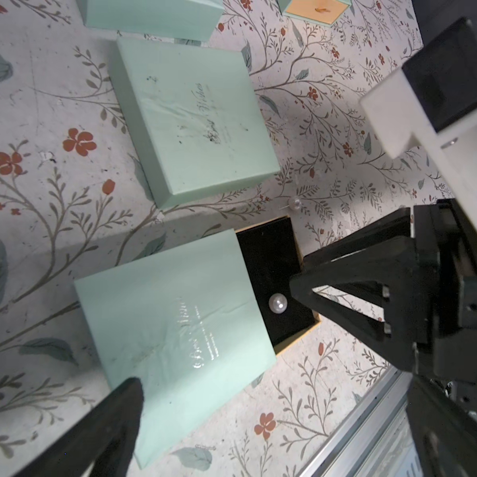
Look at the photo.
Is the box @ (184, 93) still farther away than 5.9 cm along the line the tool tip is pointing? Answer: yes
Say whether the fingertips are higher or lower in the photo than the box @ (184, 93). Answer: lower
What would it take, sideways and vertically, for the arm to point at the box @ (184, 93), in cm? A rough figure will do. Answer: left 6, up 9
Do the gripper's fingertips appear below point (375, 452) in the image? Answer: no
